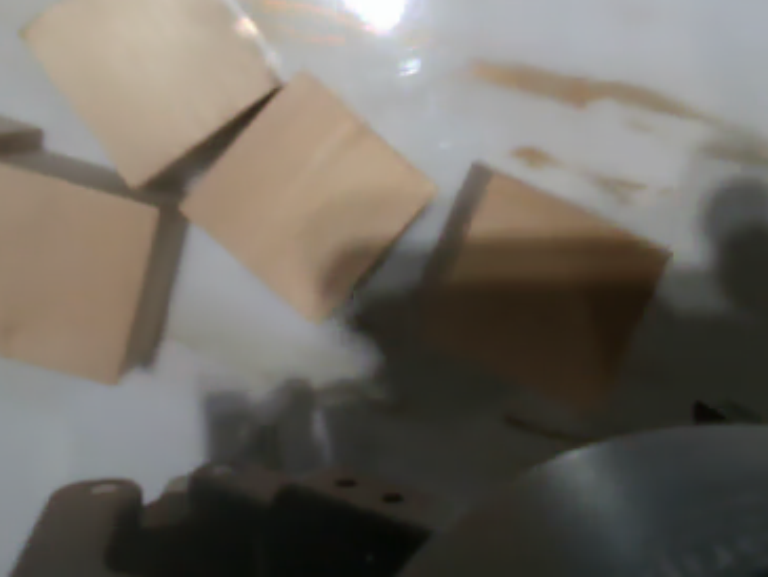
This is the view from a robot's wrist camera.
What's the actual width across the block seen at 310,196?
about 4.8 centimeters
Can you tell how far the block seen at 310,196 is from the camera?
about 24.7 centimeters
